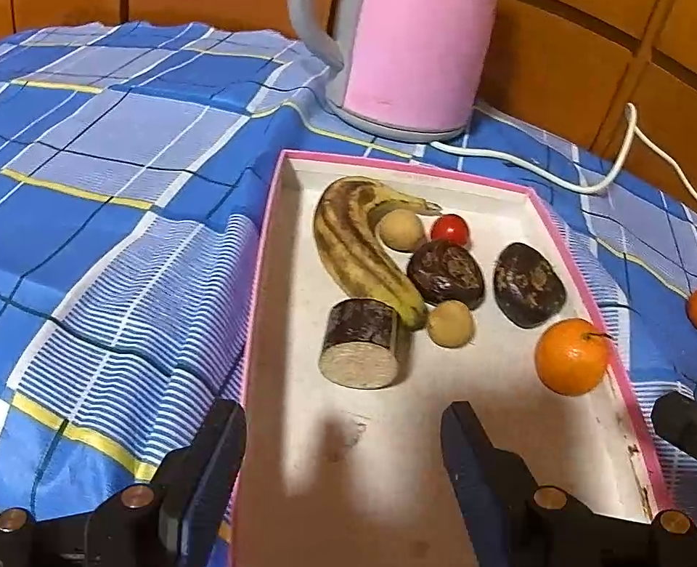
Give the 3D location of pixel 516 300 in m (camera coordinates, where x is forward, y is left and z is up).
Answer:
(0.233, -0.092, -0.009)

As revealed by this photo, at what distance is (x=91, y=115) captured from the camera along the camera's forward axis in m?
0.35

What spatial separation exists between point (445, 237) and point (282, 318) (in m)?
0.11

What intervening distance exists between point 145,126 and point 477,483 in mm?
371

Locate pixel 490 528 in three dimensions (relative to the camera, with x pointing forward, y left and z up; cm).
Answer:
(7.4, -2.8, -4.7)

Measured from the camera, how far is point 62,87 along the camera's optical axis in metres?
0.39

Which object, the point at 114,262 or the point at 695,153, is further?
the point at 695,153

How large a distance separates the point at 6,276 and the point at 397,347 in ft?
0.72

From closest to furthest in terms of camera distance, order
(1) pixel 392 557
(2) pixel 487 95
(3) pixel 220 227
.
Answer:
(1) pixel 392 557 → (3) pixel 220 227 → (2) pixel 487 95

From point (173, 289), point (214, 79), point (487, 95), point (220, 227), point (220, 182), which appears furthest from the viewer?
point (487, 95)

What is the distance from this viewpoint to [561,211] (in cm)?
34.8

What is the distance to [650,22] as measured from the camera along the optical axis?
36.3cm

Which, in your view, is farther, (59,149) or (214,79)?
(214,79)

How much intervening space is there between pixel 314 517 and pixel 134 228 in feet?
0.65

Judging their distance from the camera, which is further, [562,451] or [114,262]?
[114,262]

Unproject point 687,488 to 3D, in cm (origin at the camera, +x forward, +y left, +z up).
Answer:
(17.9, -19.3, -11.5)

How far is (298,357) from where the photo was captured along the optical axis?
8.15 inches

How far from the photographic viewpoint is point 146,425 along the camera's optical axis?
16.8cm

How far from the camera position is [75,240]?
0.24 metres

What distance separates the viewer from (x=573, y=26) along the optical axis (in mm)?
408

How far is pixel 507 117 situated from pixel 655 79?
20.9 cm

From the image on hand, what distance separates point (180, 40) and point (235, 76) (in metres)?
0.18

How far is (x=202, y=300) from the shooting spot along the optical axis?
0.652ft
